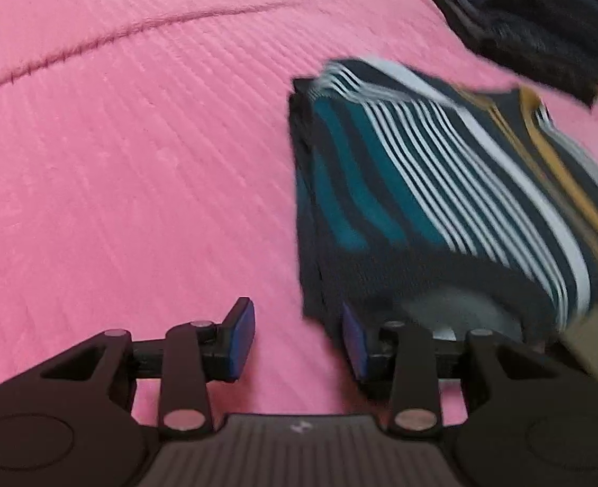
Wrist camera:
what depth is the spot at (90, 386) at
(Unit: cm) Format: JSON -> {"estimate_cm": 6.9}
How far away does the spot at (582, 130) sit from the point where this was shot, in cm? Format: JSON -> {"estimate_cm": 54.3}
Is the distance from the camera to the spot at (107, 261) greater than the distance to the spot at (369, 372)? Format: JSON -> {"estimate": true}
